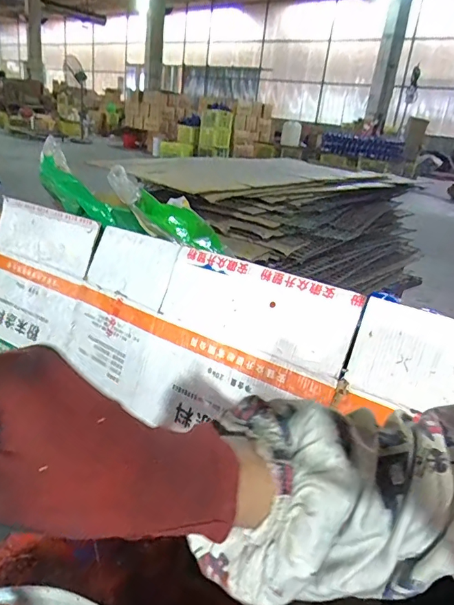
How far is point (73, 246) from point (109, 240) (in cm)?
13.3

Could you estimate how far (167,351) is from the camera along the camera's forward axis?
87.5 centimetres

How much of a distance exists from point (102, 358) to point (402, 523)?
2.730 feet

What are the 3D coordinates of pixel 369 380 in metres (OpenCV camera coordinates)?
(0.223, 0.122, 0.706)

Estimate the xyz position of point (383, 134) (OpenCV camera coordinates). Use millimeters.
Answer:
(917, -989, 2645)

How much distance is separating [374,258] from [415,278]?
387 mm

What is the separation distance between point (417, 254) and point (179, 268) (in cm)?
174.7

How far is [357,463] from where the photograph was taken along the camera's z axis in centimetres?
22.8

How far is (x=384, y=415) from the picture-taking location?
2.299 ft

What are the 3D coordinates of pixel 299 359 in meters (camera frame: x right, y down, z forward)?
(0.122, 0.097, 0.763)

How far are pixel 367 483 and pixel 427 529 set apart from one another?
0.174 ft

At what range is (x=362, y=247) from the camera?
1.85m

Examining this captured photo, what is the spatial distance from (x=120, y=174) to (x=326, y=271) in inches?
36.58

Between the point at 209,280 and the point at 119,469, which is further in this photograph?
the point at 209,280

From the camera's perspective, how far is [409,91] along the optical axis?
2032 mm

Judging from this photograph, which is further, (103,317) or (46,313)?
(46,313)

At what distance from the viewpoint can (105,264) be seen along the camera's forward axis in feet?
3.35

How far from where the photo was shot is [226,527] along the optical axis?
204mm

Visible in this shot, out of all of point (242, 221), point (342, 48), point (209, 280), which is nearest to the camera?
point (209, 280)

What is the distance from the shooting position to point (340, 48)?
7.246ft

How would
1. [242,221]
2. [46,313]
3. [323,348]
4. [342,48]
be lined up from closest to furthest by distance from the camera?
[323,348], [46,313], [242,221], [342,48]

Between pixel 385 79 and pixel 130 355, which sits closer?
pixel 130 355

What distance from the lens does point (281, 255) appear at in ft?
4.70
